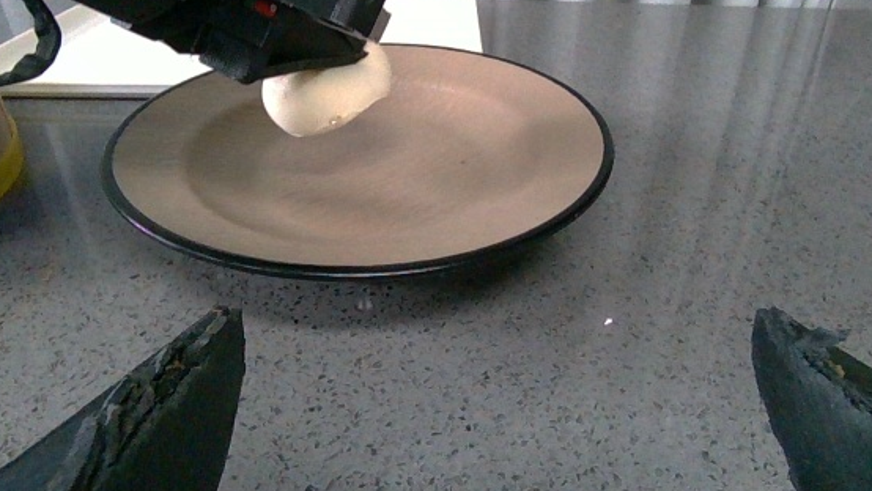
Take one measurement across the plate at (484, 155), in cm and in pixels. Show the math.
Real size: about 20.8 cm
Edge pixels: (113, 205), (606, 128)
Size in the image = sqrt((606 - 113)^2 + (205 - 128)^2) = 499 px
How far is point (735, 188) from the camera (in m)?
0.34
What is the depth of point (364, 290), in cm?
26.0
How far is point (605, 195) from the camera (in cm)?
33.3
